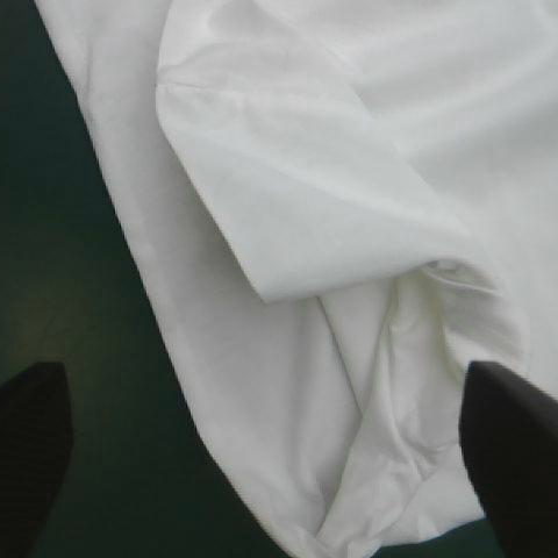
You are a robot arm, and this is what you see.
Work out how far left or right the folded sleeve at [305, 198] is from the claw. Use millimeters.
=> 15 mm to the right.
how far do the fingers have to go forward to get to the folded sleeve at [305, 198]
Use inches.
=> Close to 4.4 in.
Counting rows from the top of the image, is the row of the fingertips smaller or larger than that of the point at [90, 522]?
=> The row number is smaller for the fingertips.
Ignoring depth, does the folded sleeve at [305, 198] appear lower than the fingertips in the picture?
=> No.
